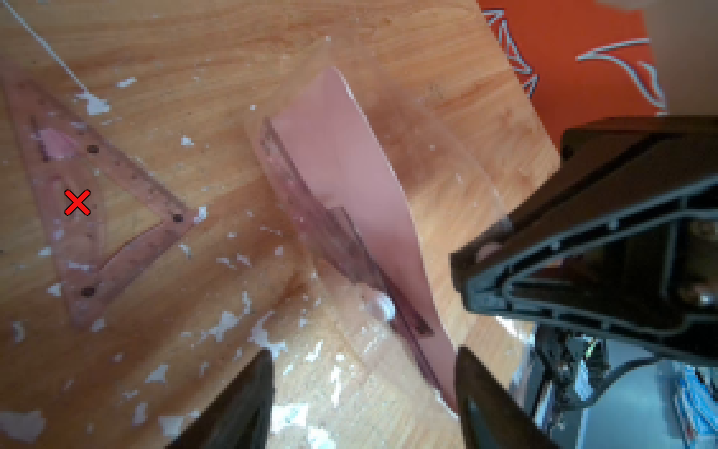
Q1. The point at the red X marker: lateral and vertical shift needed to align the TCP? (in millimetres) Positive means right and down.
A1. [-142, -38]

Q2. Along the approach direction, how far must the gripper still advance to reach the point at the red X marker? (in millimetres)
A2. 52

